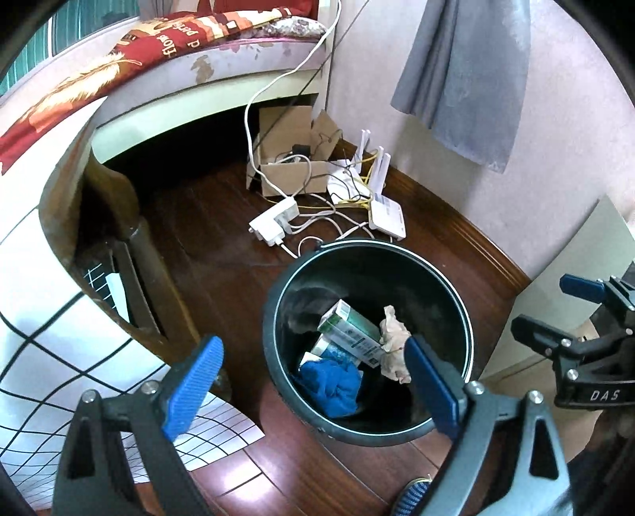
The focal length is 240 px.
**Question:** Let me know the depth of the white router at pixel column 387, row 222.
**Answer:** It's 63.0 cm away.

**Question:** The black bin at pixel column 452, row 295 is how far from the camera?
**Answer:** It's 26.5 cm away.

**Question:** In the actual world, the blue cloth at pixel column 331, row 383 is how far from the surface at column 303, row 81?
**Answer:** Roughly 86.3 cm.

